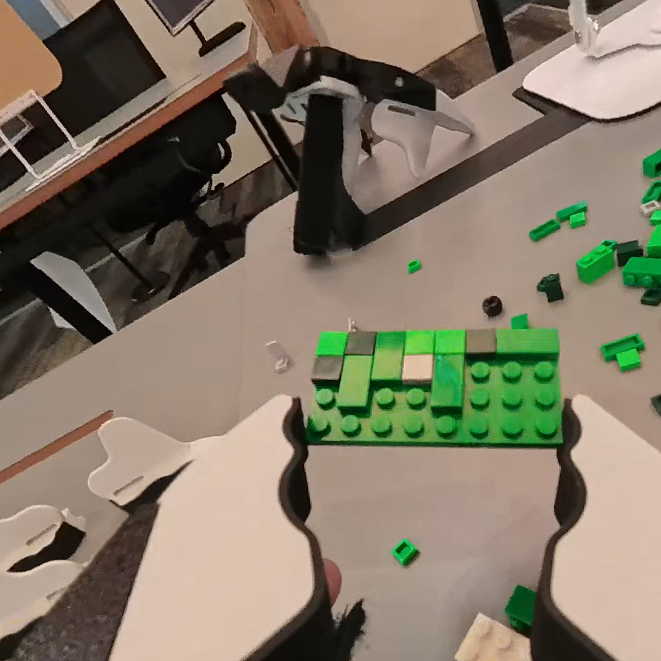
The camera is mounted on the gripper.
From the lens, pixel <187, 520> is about 8.7cm away.
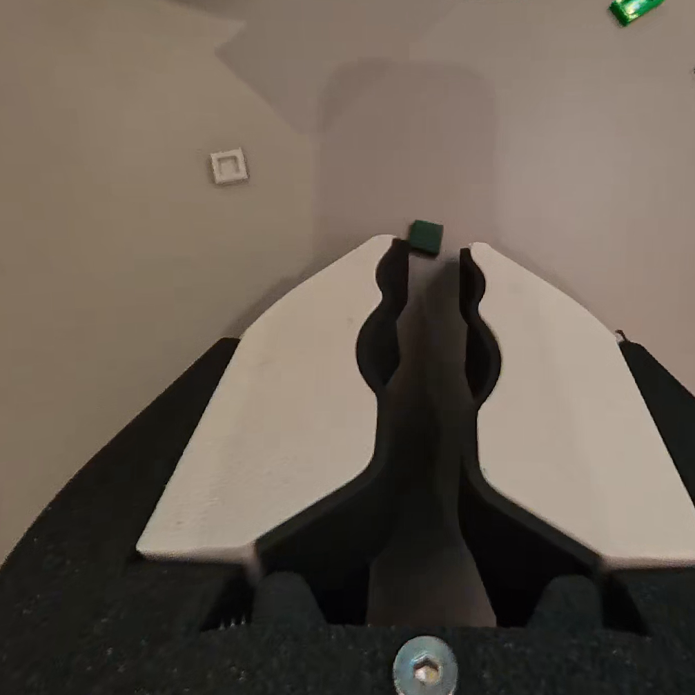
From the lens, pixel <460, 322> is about 14.4cm away.
